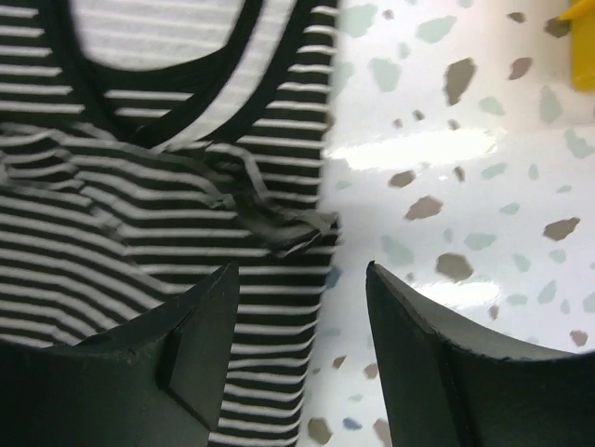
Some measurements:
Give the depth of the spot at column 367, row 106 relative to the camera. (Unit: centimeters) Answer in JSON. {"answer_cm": 19.8}
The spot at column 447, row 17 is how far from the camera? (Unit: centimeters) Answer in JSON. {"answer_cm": 19.0}
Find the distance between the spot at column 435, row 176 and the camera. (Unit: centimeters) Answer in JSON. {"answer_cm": 20.1}
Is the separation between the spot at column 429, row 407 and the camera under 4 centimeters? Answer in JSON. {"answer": false}
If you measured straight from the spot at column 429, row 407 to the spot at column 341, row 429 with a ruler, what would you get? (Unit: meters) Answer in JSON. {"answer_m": 0.175}
